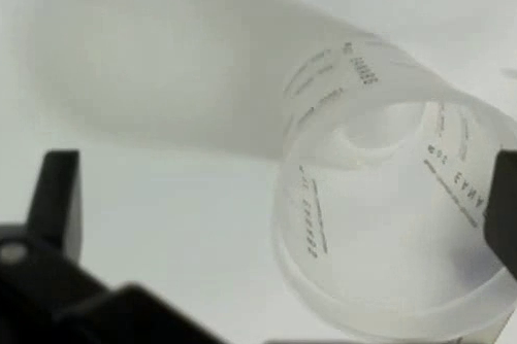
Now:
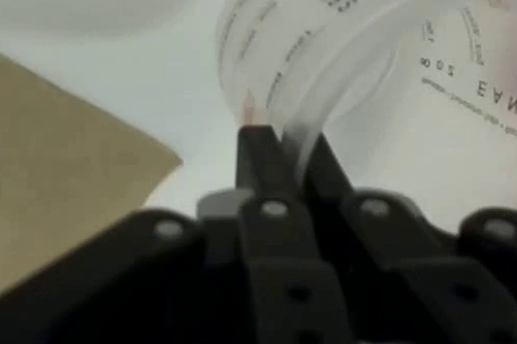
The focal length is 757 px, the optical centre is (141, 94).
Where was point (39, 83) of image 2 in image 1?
out of view
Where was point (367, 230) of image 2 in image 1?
on the gripper
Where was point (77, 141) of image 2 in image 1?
out of view
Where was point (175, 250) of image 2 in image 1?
on the gripper
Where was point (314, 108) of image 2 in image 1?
moved
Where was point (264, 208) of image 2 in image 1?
on the gripper
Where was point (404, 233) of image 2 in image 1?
on the gripper
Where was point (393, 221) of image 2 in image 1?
on the gripper
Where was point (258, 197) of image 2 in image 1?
on the gripper
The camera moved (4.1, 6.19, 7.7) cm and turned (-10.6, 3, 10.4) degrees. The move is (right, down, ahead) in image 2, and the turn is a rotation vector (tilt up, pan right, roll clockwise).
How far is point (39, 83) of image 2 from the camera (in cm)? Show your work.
In image 1: out of view, so can't triangulate
Depth ≈ 34.3 cm
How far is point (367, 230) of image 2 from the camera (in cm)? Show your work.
In image 1: it moves with the camera, so can't triangulate
Depth ≈ 12.2 cm
